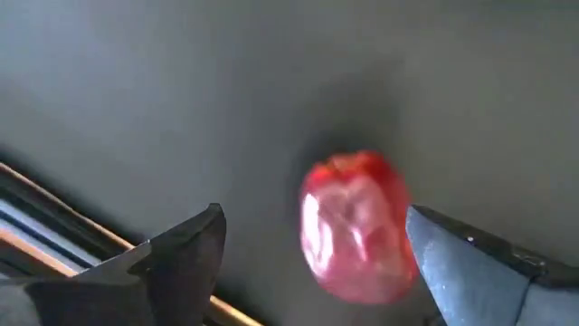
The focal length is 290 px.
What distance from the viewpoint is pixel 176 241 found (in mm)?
74

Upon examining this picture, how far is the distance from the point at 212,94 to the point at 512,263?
0.157 metres

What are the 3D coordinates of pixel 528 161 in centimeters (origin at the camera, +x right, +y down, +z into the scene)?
(14.8, -0.3, 18.1)

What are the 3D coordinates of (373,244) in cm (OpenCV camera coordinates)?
(4.1, 4.0, 14.9)

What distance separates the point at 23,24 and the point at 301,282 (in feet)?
0.765

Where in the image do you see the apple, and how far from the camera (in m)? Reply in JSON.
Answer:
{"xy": [356, 240], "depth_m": 0.151}

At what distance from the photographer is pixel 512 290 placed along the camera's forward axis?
62 millimetres

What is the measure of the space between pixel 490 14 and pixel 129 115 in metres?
0.212

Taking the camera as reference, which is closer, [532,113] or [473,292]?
[473,292]

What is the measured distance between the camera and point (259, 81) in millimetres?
168

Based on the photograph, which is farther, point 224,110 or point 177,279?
point 224,110

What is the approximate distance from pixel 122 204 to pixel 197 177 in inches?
2.29

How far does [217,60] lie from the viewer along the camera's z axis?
16.5 cm

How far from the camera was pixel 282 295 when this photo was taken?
8.78 inches

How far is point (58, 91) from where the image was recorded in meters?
0.172

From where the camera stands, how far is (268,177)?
18.9 centimetres

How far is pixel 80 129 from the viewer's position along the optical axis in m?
0.180
